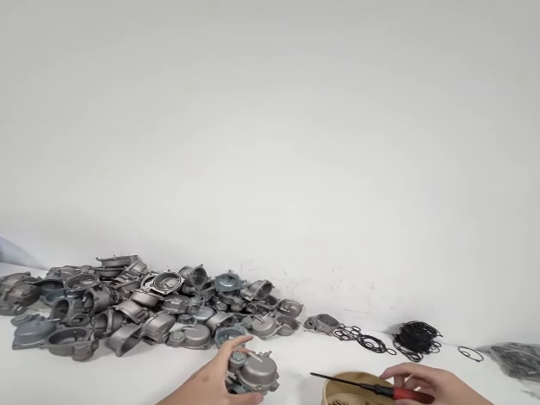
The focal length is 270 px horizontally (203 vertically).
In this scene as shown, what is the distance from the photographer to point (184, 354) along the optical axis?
412 millimetres

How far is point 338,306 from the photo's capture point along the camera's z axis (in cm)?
61.2

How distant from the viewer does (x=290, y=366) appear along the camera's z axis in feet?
1.403

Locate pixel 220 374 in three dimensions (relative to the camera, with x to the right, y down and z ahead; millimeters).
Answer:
(-63, 286, 290)

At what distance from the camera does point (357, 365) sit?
0.456m

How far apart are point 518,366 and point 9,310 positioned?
1.065 meters

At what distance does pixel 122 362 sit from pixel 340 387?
360 millimetres

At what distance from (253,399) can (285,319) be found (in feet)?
0.929

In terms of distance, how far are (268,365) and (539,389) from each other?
65.2cm

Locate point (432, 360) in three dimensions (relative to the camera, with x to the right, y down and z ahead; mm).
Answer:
(365, 466, 513)

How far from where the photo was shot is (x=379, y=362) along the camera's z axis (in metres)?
0.477

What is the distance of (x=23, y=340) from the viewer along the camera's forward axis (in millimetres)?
377

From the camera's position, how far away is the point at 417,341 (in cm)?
54.3

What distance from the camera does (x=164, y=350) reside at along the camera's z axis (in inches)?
16.14

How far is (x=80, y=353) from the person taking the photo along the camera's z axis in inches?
14.17

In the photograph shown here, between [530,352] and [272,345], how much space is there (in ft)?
2.077

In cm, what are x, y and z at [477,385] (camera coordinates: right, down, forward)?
(42.7, 49.2, 45.5)
